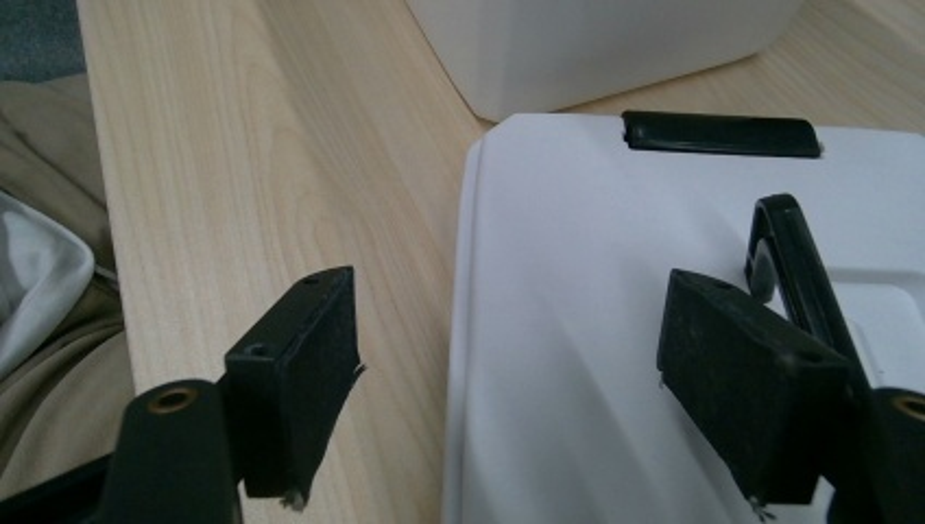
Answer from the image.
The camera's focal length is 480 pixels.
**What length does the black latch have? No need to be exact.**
It measures roughly 7 centimetres.

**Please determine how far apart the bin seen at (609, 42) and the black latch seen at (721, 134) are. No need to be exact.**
Estimated: 5 centimetres.

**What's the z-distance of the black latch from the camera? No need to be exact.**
Depth: 17 centimetres.

